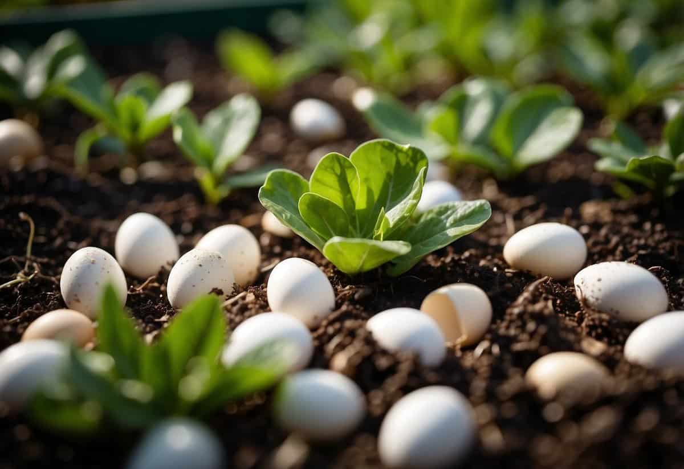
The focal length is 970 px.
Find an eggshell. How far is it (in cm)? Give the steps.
Pixel: (319, 404)
Endpoints: (274, 400), (365, 409)
Span in pixels = √((365 - 274)² + (409 - 400)²) = 91 px
Physical span ≈ 4.6 cm
Distance = focal length × physical span / span in pixels = 970 × 4.6 / 91 = 49.0 cm
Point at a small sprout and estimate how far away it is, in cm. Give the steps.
Pixel: (370, 208)
Endpoints: (259, 194), (483, 222)
Span in pixels = √((483 - 259)² + (222 - 194)²) = 226 px
Physical span ≈ 14.0 cm
Distance = focal length × physical span / span in pixels = 970 × 14.0 / 226 = 60.1 cm
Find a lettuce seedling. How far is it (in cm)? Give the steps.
Pixel: (154, 372)
Endpoints: (33, 399), (290, 345)
Span in pixels = √((290 - 33)² + (399 - 345)²) = 263 px
Physical span ≈ 13.2 cm
Distance = focal length × physical span / span in pixels = 970 × 13.2 / 263 = 48.7 cm
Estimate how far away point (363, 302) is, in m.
0.589
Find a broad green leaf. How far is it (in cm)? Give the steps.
Pixel: (440, 230)
Endpoints: (389, 269), (485, 200)
Span in pixels = √((485 - 389)² + (269 - 200)²) = 118 px
Physical span ≈ 7.3 cm
Distance = focal length × physical span / span in pixels = 970 × 7.3 / 118 = 60.0 cm
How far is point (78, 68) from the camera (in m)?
0.772
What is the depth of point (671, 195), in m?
0.697
